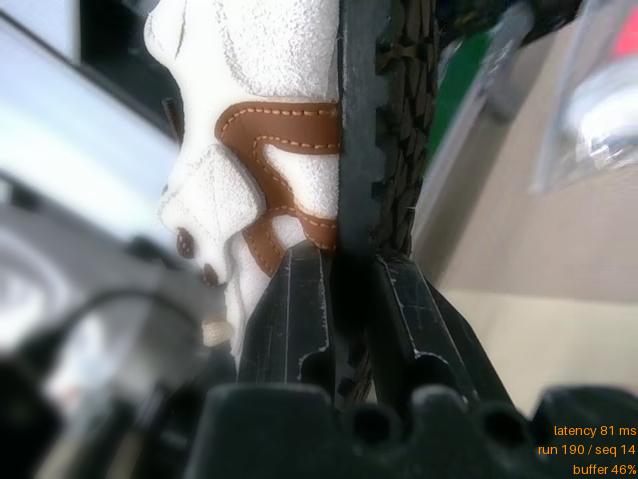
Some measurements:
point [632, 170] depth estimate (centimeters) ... 29.7
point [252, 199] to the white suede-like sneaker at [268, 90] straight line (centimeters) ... 2.9
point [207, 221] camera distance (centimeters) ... 12.0
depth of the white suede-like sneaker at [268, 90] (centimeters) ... 8.9
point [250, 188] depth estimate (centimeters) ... 10.5
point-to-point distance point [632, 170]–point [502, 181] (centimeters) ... 11.9
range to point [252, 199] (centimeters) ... 10.6
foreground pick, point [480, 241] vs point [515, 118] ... point [480, 241]
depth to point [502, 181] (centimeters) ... 40.6
